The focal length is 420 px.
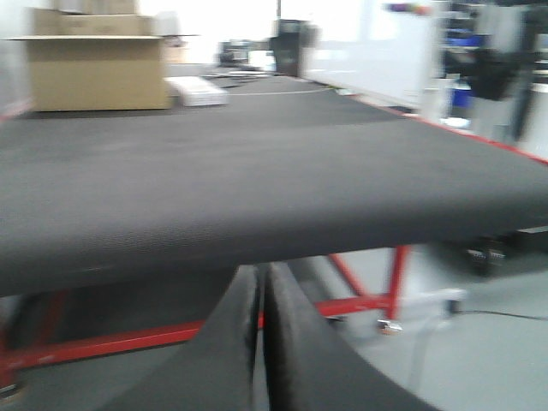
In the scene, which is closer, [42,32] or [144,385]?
[144,385]

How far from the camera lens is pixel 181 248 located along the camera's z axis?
608 millimetres

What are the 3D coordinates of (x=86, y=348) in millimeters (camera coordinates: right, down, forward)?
(-585, 522, 1373)

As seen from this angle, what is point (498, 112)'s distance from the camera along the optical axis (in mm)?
1869

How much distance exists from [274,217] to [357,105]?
1.024 metres

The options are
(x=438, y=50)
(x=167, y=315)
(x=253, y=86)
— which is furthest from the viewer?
(x=253, y=86)

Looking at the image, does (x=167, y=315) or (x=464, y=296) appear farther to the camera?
(x=464, y=296)

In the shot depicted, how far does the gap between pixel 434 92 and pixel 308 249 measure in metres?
0.880

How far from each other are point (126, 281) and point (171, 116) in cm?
91.5

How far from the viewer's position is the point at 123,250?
59.2 cm

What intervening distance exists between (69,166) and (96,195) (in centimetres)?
19.8

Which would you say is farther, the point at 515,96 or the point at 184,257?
the point at 515,96

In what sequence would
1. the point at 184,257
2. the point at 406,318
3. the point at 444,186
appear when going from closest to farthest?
the point at 184,257 < the point at 444,186 < the point at 406,318

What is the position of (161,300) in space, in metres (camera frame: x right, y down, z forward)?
(-0.409, 0.439, 1.639)

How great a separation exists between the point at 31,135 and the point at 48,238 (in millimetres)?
653

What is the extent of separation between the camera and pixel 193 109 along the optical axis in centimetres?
150.7

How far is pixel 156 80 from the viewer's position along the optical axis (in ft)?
4.783

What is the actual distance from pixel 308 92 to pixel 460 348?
117.7 centimetres

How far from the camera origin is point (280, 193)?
725mm

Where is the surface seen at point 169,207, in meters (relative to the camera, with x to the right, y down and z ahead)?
(-0.155, 0.033, 0.674)

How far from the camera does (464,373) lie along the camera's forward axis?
1.391m

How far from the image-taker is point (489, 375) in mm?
1381

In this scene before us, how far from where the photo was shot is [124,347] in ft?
4.628
